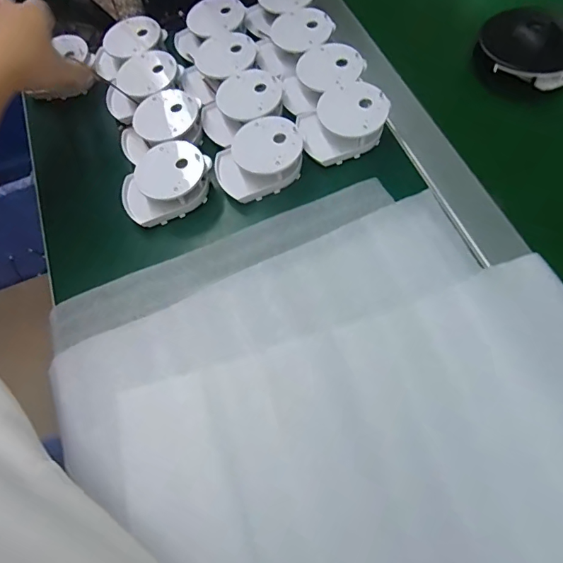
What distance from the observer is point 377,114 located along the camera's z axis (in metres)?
0.394

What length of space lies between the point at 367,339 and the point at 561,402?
130mm

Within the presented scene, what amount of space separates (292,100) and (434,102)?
15.14 inches

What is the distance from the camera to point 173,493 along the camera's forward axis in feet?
0.985

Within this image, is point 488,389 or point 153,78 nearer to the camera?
point 488,389

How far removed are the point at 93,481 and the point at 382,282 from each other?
0.838 feet

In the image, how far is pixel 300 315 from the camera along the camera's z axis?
0.340m

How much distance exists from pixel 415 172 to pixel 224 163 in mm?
177

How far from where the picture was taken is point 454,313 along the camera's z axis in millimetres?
328

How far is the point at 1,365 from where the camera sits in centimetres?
73.4

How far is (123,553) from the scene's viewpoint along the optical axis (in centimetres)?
23.9

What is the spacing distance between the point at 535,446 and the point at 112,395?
11.69 inches

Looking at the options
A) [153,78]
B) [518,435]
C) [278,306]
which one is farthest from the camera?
[153,78]

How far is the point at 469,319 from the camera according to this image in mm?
324

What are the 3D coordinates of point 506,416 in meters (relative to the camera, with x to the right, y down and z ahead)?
(0.149, 0.090, 0.291)

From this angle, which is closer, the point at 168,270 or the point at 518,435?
the point at 518,435

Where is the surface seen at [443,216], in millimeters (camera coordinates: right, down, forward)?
(138, -55, 373)

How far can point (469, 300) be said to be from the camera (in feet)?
1.089

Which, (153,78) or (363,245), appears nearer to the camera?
(363,245)

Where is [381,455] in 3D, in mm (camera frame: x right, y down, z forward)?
(68, 118, 298)

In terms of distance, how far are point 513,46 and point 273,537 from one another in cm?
46.6

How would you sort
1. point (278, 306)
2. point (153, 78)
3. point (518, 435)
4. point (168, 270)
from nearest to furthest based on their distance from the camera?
point (518, 435) < point (278, 306) < point (168, 270) < point (153, 78)

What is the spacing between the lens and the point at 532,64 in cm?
40.8
